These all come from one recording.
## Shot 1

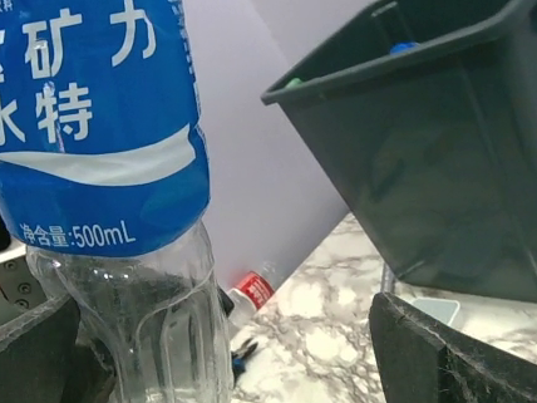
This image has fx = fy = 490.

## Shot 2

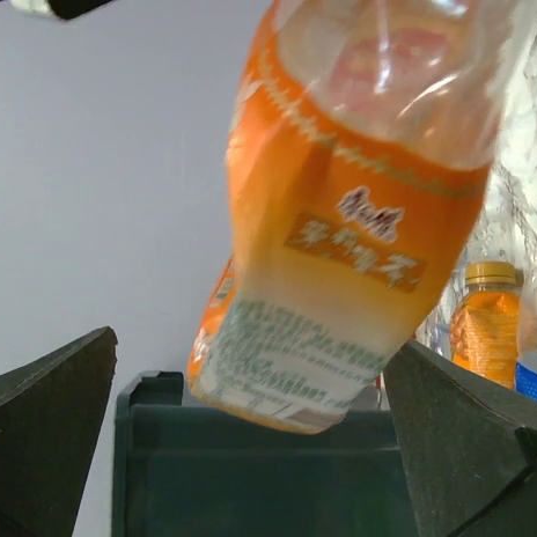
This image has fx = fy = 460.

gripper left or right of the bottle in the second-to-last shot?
right
